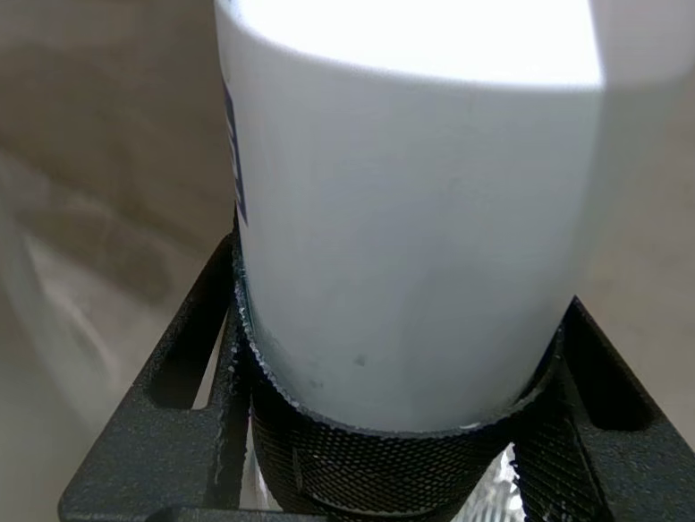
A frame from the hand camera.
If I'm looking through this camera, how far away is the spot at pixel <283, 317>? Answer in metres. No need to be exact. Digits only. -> 0.07
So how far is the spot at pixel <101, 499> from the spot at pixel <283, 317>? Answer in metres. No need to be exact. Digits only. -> 0.03
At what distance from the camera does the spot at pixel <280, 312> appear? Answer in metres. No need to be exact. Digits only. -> 0.07
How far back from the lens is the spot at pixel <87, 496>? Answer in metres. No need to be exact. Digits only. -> 0.06
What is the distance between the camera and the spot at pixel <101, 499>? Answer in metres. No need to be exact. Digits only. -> 0.06
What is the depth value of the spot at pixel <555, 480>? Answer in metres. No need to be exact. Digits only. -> 0.08
